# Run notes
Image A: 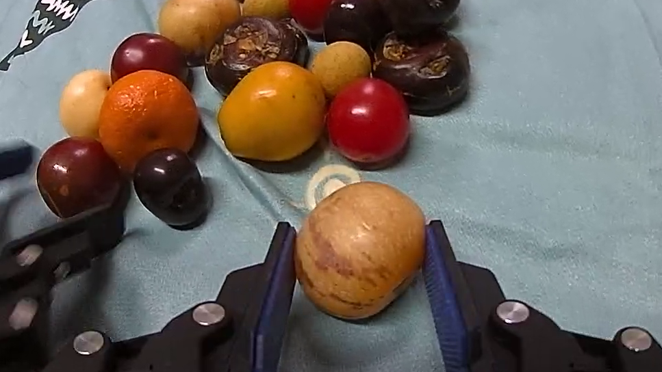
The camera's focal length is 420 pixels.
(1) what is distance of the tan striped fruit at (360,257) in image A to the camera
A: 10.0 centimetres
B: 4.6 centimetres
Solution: A
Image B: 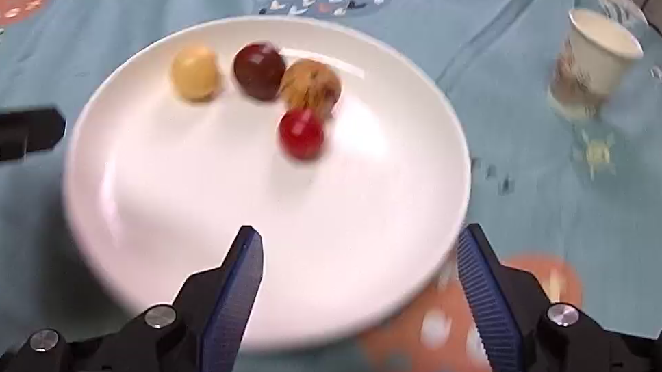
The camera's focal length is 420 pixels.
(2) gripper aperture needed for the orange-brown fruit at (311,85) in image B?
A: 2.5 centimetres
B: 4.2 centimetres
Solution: B
